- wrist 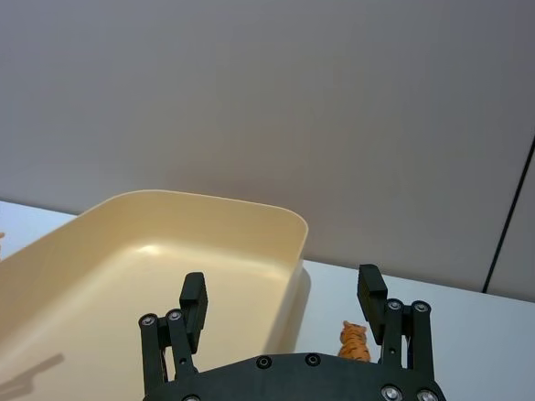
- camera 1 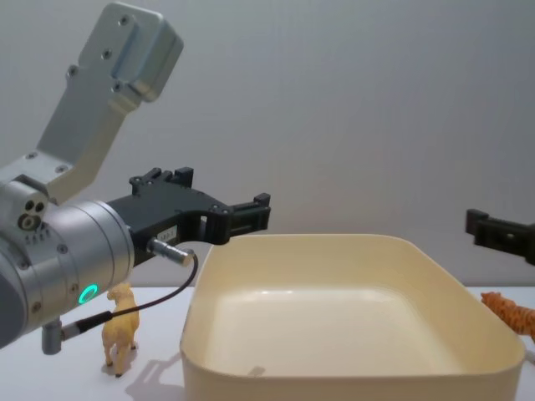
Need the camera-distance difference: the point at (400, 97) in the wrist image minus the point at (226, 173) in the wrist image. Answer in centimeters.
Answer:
approx. -10.3 cm
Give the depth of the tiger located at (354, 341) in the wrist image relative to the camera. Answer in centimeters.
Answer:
approx. 27.3 cm
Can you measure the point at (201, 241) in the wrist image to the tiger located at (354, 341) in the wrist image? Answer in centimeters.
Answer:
approx. 24.4 cm
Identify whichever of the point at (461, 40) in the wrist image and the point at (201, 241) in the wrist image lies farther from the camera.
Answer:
the point at (201, 241) in the wrist image
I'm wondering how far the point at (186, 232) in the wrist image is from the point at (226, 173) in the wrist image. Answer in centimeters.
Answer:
approx. 9.1 cm
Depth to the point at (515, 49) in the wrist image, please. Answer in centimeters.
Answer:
approx. 29.9 cm
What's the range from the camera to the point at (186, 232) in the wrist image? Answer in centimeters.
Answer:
approx. 46.0 cm
